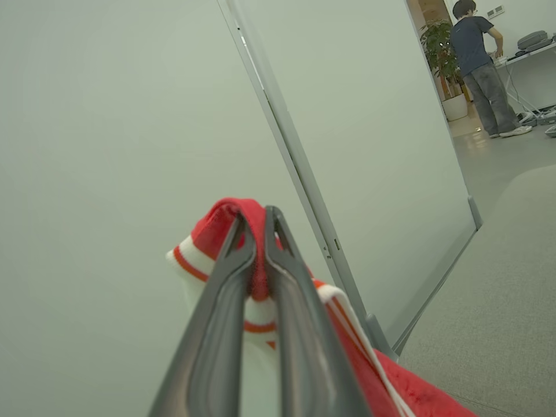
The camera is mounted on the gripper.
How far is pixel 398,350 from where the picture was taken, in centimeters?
95.3 centimeters

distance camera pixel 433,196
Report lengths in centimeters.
119.6 centimeters

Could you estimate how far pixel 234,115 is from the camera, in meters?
0.644 meters

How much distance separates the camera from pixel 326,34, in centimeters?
87.0 centimeters

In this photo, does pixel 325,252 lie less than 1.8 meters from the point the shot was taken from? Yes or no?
Yes

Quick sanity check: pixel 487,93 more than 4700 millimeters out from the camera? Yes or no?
No

